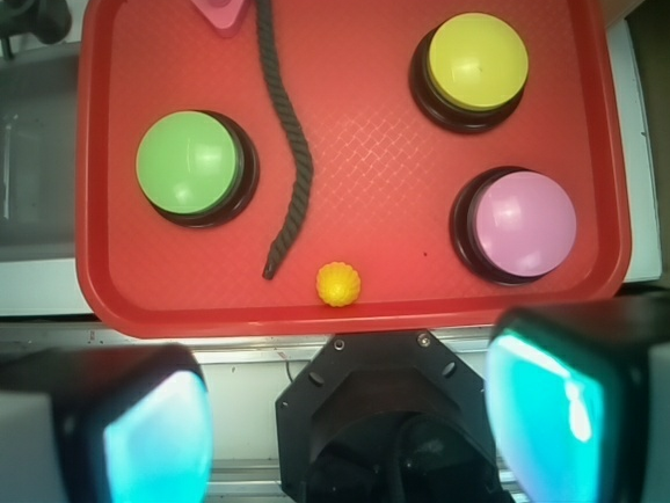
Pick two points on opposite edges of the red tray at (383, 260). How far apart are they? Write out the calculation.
Real size ≈ 41.1 cm
Edge pixels: (78, 145), (618, 132)
Size in the image = sqrt((618 - 78)^2 + (145 - 132)^2) = 540 px
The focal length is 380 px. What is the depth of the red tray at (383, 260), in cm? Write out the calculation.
Depth = focal length * real size / size in the image = 380 * 41.1 / 540 = 28.9 cm
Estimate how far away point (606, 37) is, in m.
0.299
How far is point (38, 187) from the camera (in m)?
0.298
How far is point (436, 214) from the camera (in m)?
0.289
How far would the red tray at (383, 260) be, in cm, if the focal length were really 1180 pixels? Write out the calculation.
Depth = focal length * real size / size in the image = 1180 * 41.1 / 540 = 89.8 cm
